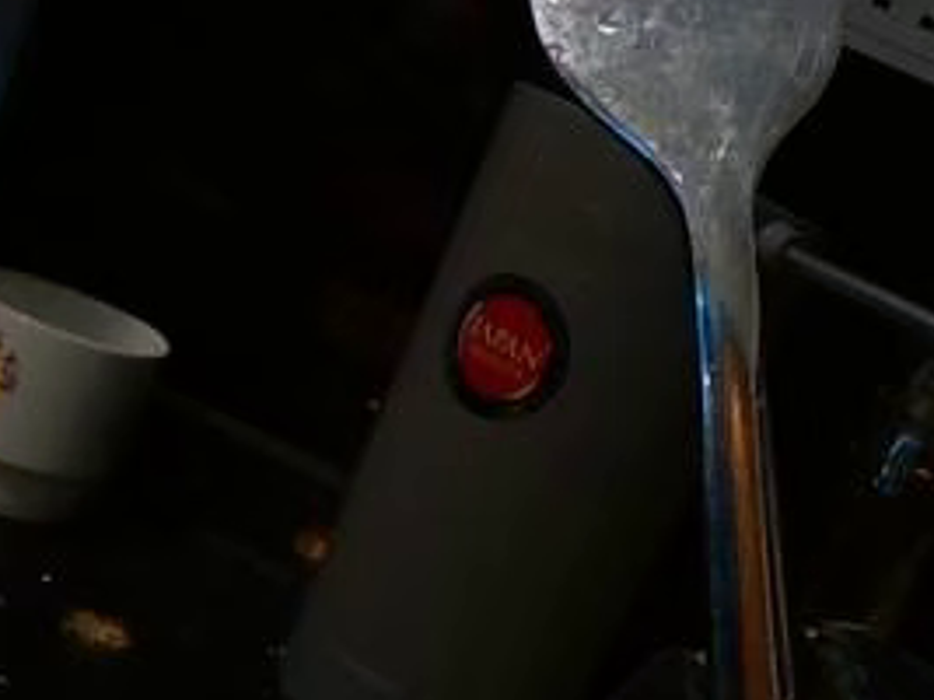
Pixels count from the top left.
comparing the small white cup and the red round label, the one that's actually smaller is the red round label.
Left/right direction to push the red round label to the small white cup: left.
